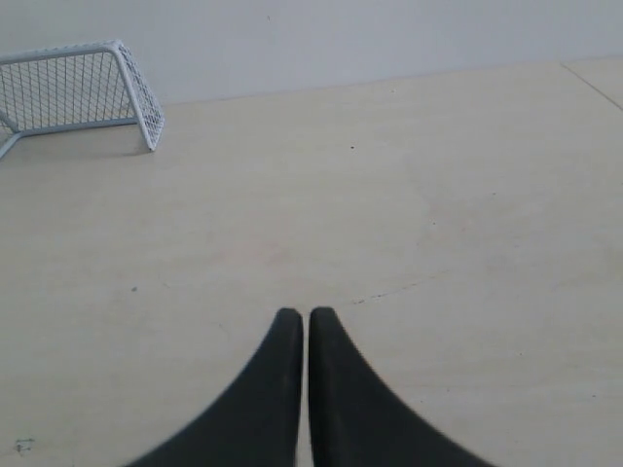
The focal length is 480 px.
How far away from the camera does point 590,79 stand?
61.8 cm

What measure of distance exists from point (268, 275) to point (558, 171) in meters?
0.293

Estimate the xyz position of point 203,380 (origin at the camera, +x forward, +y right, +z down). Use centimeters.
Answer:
(30.9, -6.8, 10.7)

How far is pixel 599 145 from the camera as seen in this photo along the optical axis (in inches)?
19.27

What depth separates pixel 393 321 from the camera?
332 mm

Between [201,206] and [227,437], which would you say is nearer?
[227,437]

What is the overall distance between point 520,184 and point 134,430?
373mm

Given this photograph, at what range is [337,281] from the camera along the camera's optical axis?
368 mm

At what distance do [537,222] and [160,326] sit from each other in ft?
1.023

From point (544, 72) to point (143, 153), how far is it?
53.1 cm

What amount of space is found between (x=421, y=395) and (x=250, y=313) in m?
0.132

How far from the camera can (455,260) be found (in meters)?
0.375

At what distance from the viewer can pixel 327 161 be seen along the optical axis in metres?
0.517

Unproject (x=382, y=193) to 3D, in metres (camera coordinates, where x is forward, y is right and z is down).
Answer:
(0.458, 0.069, -0.020)

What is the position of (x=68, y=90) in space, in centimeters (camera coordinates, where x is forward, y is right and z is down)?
(64.5, -32.1, -16.4)

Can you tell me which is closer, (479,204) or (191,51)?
(479,204)

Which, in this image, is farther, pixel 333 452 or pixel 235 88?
pixel 235 88

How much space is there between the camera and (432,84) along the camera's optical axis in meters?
0.657

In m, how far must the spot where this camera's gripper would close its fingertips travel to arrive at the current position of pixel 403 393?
0.192

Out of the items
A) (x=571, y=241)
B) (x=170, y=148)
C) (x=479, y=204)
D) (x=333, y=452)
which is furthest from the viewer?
(x=170, y=148)

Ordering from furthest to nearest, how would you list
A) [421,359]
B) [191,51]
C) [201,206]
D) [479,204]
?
[191,51]
[201,206]
[479,204]
[421,359]

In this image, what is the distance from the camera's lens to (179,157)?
1.835ft

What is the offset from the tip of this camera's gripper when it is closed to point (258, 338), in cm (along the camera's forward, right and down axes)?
(21.2, -3.5, 5.4)

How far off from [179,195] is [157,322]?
172mm

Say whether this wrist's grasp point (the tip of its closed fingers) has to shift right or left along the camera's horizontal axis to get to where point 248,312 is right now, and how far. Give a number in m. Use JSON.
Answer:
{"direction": "left", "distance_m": 0.044}

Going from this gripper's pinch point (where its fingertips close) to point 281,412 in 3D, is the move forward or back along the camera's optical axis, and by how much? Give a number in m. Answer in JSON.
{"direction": "back", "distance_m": 0.048}

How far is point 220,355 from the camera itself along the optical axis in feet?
1.060
